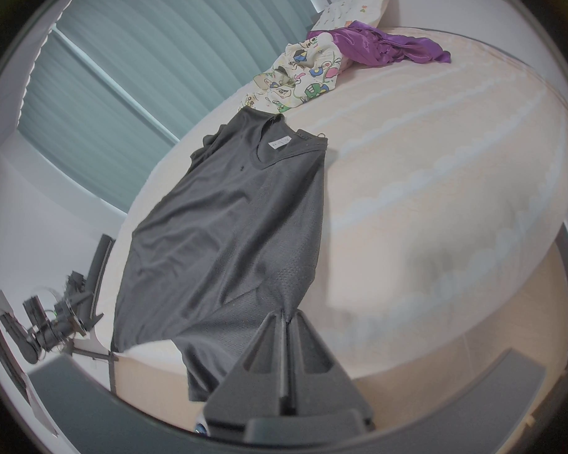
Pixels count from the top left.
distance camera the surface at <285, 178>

~142 mm

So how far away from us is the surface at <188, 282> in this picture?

~181 mm

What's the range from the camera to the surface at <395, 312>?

~79 mm

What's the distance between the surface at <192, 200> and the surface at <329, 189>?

~224 mm

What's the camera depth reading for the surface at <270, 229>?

~138 mm

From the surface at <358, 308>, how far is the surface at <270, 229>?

~91 mm

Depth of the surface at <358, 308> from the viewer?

~89 mm

